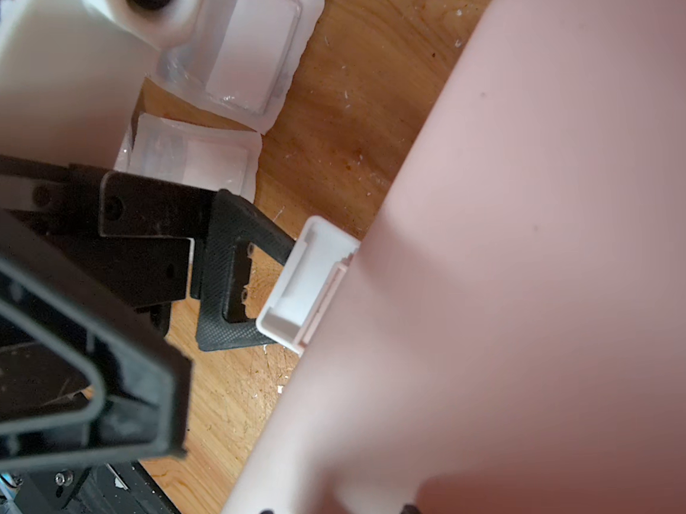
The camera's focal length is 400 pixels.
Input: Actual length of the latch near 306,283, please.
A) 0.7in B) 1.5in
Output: B
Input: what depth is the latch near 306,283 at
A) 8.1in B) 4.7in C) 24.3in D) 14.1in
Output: B
